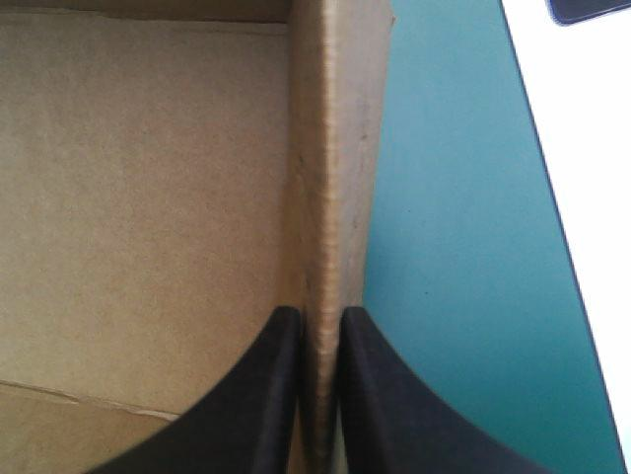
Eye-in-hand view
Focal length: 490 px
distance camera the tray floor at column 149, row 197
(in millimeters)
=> Approximately 191 mm
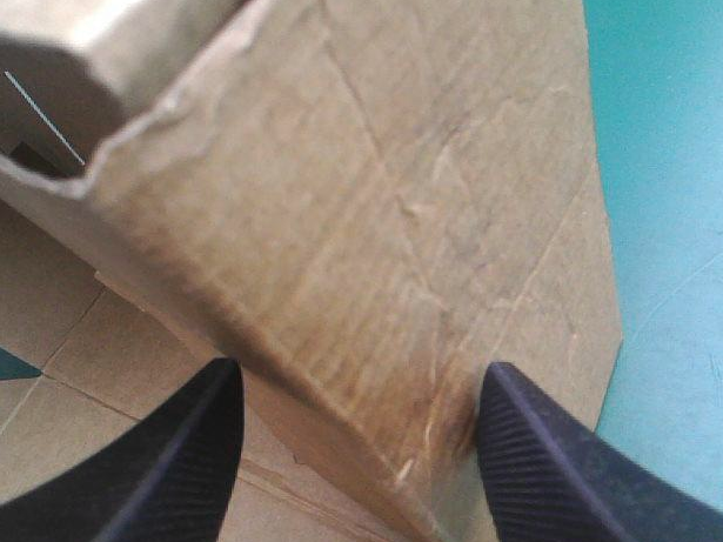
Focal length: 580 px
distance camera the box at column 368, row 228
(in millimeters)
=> Approximately 88 mm
